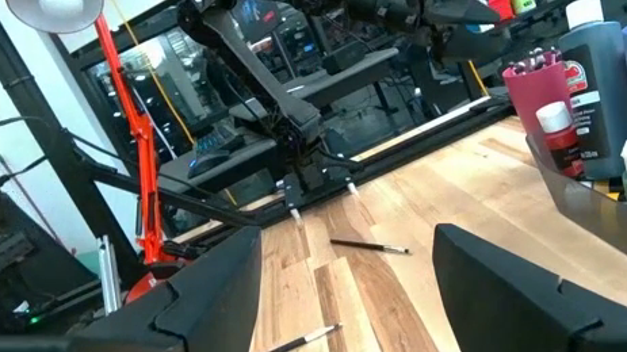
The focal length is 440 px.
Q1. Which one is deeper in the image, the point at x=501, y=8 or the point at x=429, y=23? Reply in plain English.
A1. That's the point at x=501, y=8.

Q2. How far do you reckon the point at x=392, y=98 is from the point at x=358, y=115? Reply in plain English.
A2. Approximately 32 cm.

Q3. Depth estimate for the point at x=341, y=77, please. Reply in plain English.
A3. I'd estimate 120 cm.

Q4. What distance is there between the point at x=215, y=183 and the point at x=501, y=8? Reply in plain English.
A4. Roughly 186 cm in a straight line.

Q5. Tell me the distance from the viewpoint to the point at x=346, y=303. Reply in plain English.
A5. Roughly 46 cm.

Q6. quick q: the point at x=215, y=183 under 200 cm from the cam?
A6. yep

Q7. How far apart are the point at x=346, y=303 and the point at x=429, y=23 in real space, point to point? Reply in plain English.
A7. That's roughly 33 cm.

